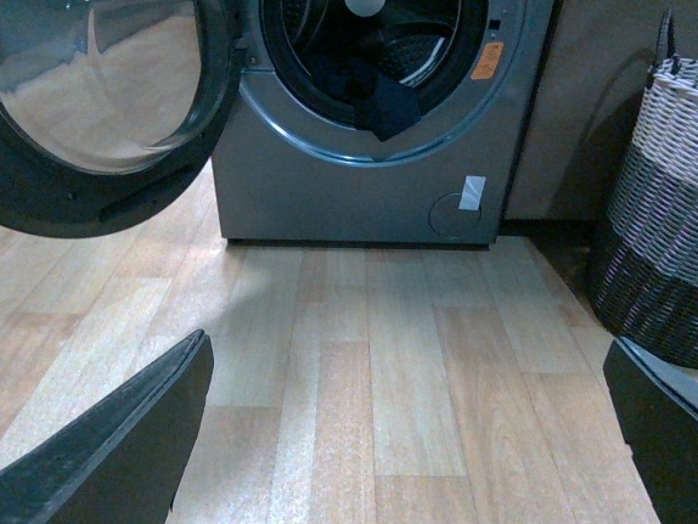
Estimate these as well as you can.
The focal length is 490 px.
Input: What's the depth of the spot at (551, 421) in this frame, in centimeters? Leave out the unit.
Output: 75.6
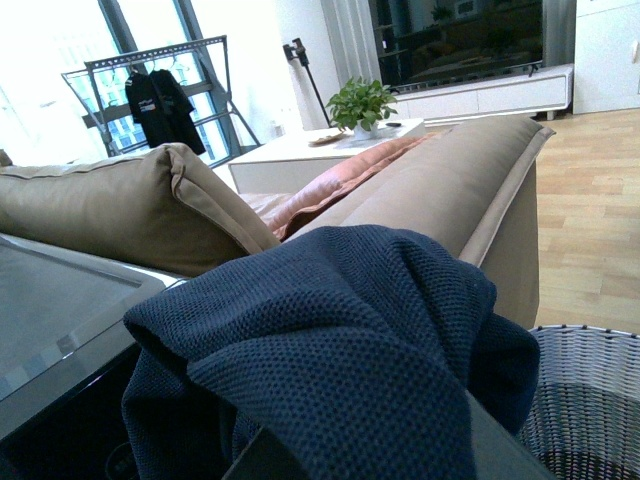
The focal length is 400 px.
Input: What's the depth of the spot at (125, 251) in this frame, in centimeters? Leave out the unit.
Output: 68.1
